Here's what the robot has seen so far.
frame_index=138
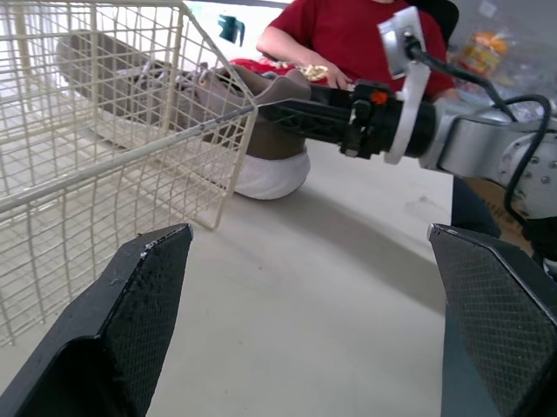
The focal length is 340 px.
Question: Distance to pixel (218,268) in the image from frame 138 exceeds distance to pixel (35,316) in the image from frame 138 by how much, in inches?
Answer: 2.5

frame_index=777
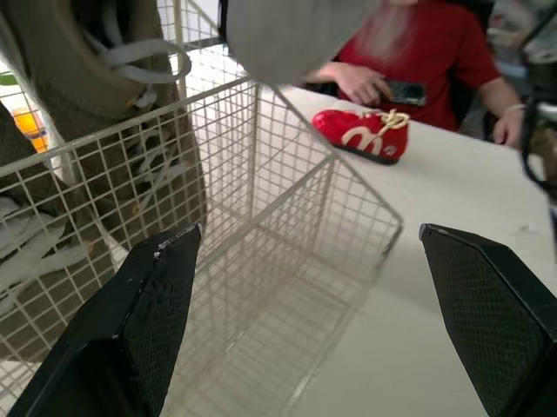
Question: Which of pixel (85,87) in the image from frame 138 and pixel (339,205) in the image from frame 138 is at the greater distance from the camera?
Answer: pixel (339,205) in the image from frame 138

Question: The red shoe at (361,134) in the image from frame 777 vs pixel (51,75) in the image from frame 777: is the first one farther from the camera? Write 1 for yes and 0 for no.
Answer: 1

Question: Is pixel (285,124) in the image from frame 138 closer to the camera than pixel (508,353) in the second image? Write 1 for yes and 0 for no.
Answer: 0

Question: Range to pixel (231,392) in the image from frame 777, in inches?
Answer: 9.9

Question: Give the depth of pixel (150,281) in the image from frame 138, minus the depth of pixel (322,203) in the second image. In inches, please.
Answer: -8.6

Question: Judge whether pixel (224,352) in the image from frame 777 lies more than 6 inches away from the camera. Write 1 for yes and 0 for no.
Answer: 1

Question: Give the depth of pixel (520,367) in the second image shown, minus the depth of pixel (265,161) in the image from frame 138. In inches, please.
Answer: -9.0

